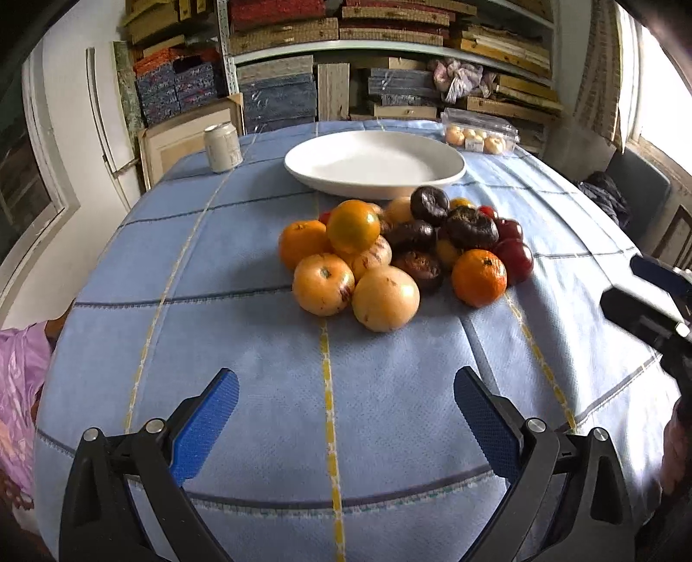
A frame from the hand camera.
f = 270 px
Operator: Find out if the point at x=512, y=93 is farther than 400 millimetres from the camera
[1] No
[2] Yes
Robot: [2]
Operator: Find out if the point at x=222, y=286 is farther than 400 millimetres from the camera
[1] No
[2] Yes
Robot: [1]
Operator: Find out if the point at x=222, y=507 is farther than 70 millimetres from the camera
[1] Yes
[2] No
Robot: [1]
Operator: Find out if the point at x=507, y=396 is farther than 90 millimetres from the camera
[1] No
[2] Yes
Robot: [2]
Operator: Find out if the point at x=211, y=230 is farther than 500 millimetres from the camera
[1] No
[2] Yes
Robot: [1]
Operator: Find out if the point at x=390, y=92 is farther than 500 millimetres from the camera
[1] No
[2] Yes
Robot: [2]
